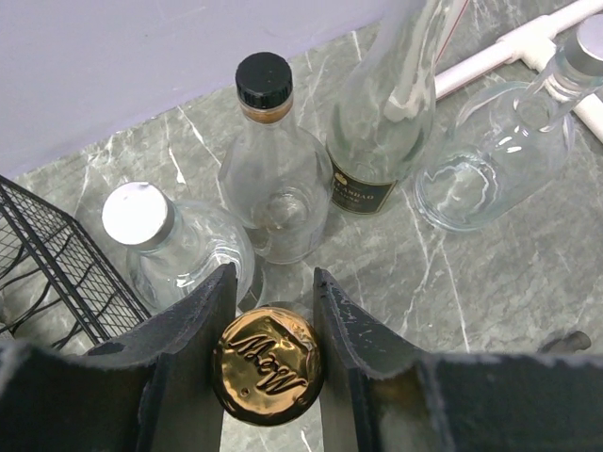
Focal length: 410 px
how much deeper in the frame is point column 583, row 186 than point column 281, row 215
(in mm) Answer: 140 millimetres
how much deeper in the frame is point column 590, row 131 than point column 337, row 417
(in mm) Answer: 402 millimetres
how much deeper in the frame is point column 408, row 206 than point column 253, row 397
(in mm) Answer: 355 millimetres
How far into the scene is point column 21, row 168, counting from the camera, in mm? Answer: 453 millimetres
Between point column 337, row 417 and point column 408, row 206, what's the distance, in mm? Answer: 394 millimetres
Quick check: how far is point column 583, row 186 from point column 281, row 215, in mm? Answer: 363 millimetres
